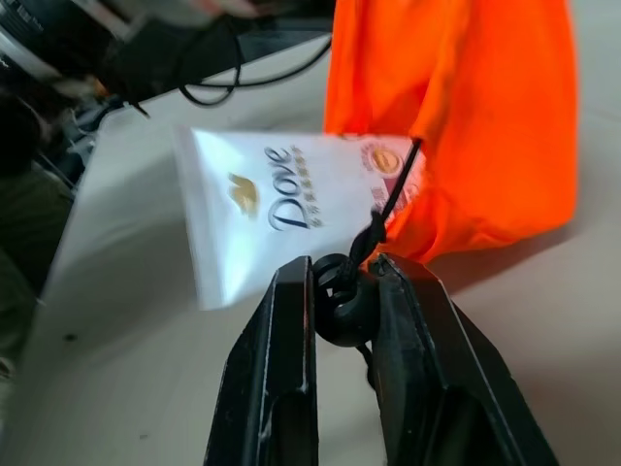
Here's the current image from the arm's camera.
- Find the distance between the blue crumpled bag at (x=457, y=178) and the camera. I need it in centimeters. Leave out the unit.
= not found
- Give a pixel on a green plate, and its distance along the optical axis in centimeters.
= can't see any green plate
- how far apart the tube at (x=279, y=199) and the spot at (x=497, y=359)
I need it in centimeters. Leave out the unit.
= 8.1
